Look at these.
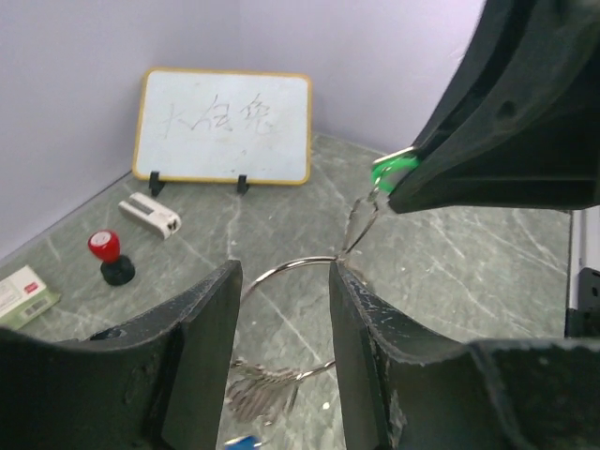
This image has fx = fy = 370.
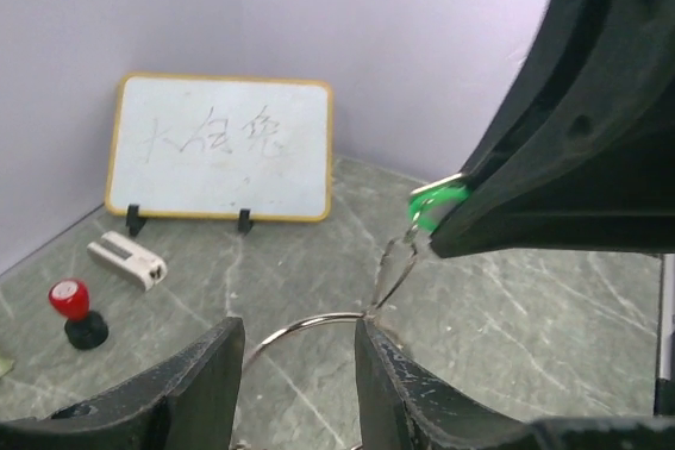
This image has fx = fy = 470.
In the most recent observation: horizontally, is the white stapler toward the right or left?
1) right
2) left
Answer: 2
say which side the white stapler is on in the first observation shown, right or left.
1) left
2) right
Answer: 1
